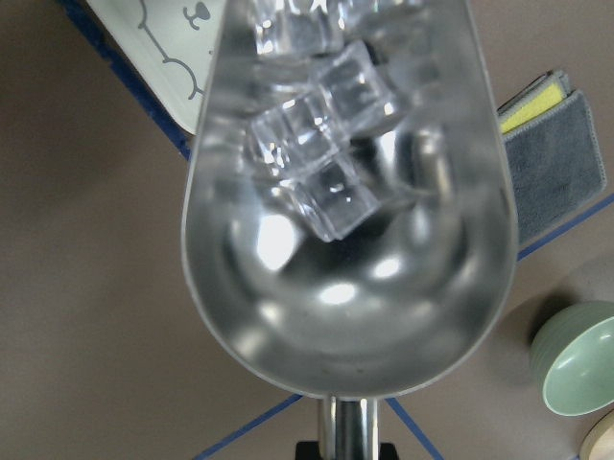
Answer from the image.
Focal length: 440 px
In this image, the depth of point (172, 410) is roughly 41.3 centimeters.
In this image, the depth of point (82, 301) is roughly 34.3 centimeters.
In this image, the depth of point (475, 379) is roughly 49.4 centimeters.
